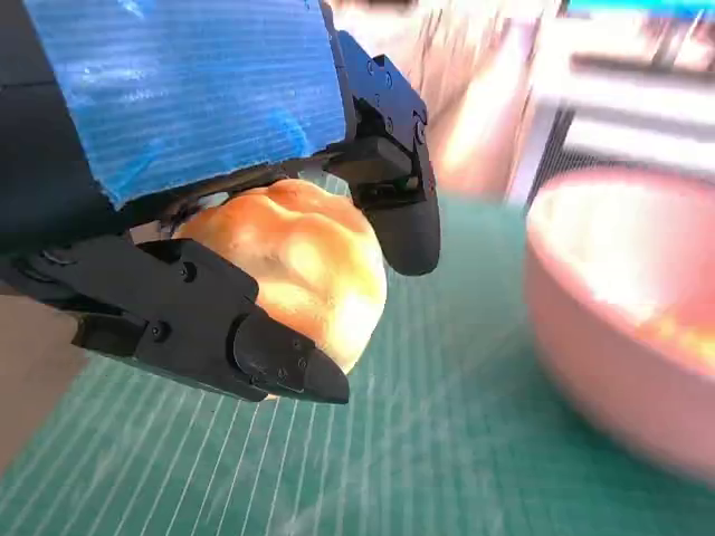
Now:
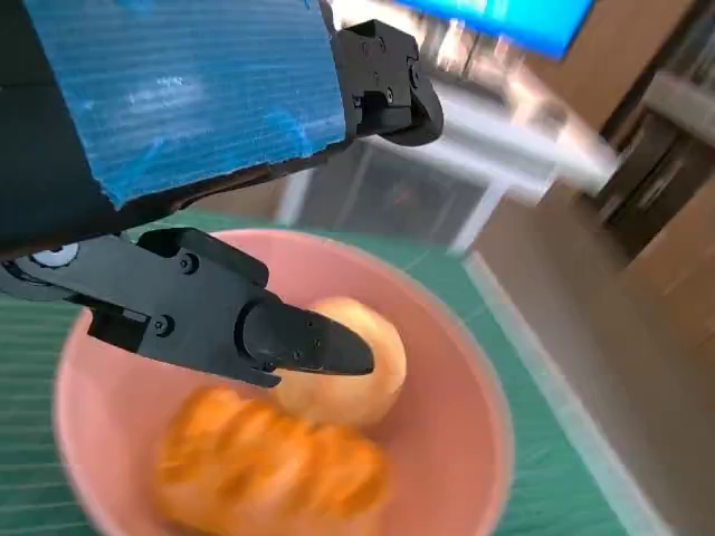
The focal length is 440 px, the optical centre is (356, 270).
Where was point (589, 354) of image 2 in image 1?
out of view
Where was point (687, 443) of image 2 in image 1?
out of view
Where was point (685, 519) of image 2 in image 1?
out of view
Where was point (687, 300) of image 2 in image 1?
out of view
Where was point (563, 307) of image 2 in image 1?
out of view
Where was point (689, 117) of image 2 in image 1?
out of view
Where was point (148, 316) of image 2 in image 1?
on the gripper
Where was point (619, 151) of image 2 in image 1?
out of view
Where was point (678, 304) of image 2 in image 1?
out of view
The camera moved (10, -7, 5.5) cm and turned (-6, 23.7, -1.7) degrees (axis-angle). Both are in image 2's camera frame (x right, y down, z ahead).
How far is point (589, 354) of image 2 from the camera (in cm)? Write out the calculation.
Match in image 1: out of view, so can't triangulate
Estimated depth ≈ 180.8 cm
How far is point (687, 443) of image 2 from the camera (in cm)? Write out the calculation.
Match in image 1: out of view, so can't triangulate
Estimated depth ≈ 160.7 cm
